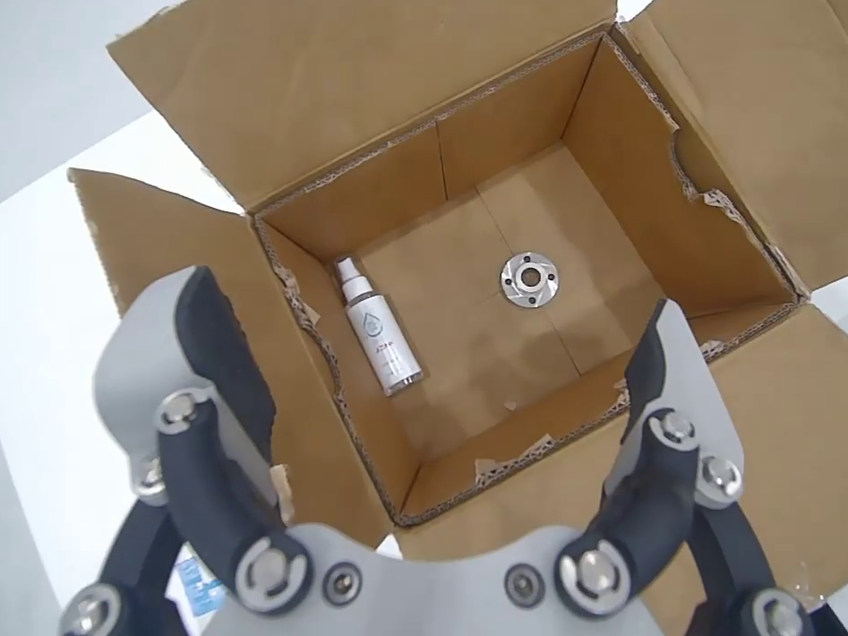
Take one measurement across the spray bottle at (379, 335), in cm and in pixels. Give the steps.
Real size: about 13.8 cm
Edge pixels: (342, 260), (406, 387)
Size in pixels = sqrt((406 - 342)^2 + (387 - 260)^2) = 142 px
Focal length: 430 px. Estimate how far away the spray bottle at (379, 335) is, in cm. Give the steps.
Depth = focal length * real size / size in pixels = 430 * 13.8 / 142 = 41.8 cm
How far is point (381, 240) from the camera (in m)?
0.451
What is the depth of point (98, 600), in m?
0.062
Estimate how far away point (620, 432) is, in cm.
24.9
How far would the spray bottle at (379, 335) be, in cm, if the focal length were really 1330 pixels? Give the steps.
Depth = focal length * real size / size in pixels = 1330 * 13.8 / 142 = 129.3 cm
